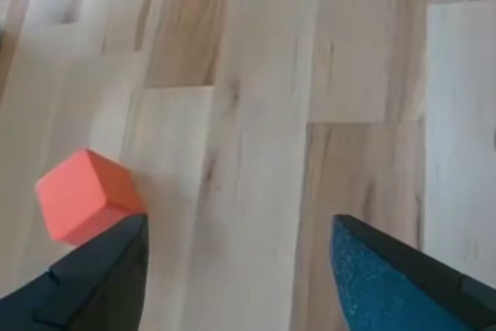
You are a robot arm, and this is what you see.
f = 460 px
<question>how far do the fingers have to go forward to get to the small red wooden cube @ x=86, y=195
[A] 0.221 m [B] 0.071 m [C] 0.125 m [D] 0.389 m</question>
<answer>[B] 0.071 m</answer>
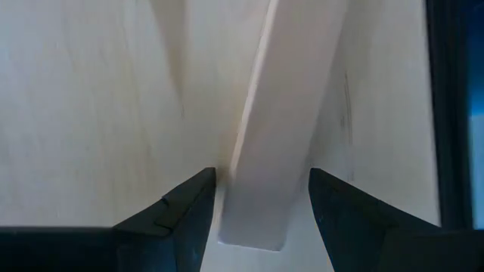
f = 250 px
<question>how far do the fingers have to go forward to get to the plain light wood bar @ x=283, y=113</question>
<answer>0.006 m.</answer>
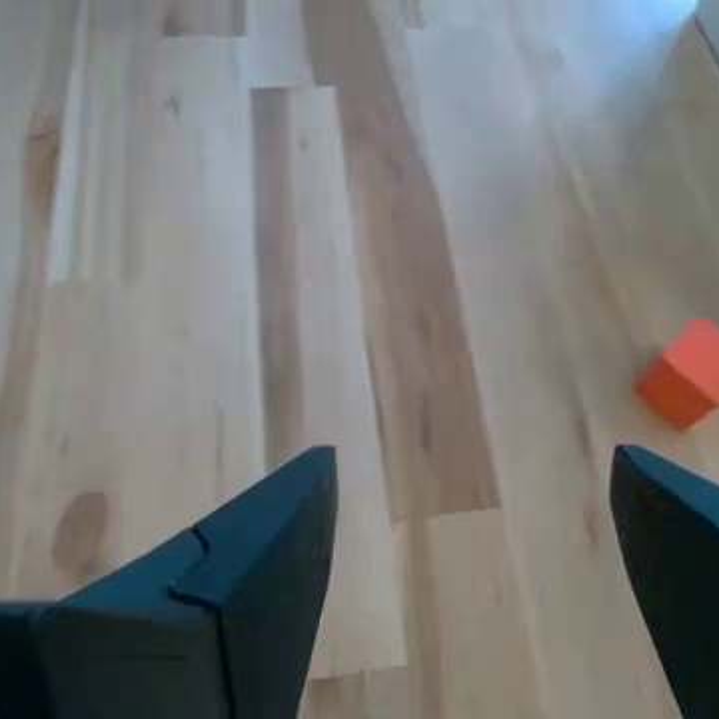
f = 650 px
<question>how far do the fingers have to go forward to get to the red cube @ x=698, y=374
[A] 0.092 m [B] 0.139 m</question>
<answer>[B] 0.139 m</answer>
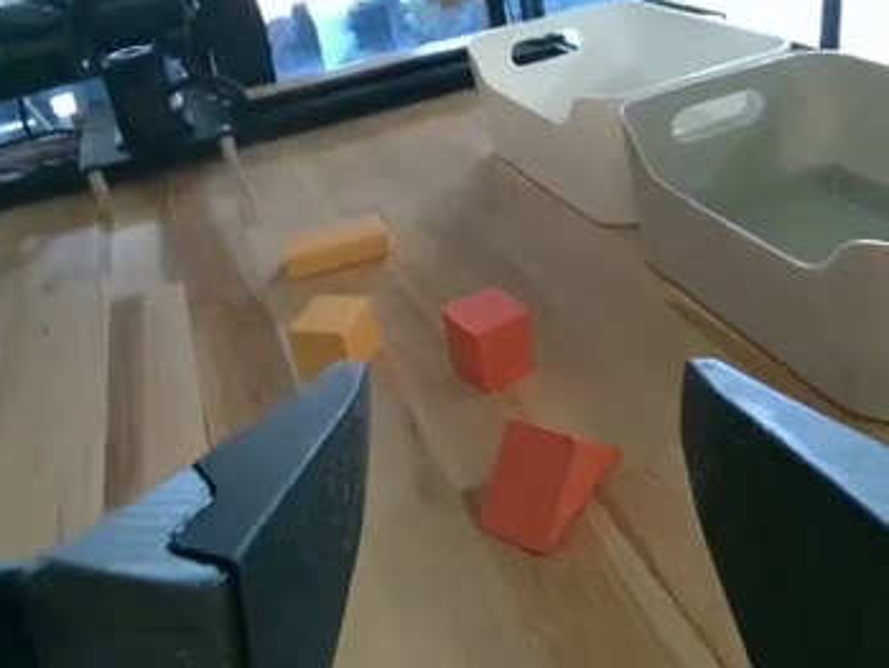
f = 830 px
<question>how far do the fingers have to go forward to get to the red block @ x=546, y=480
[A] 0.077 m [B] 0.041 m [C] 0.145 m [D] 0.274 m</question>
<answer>[C] 0.145 m</answer>
